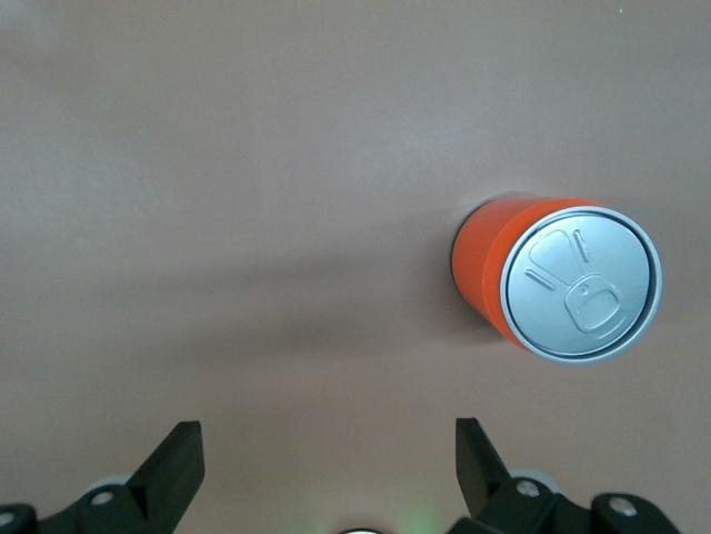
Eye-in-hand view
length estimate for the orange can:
24.2cm
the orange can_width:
16.2cm
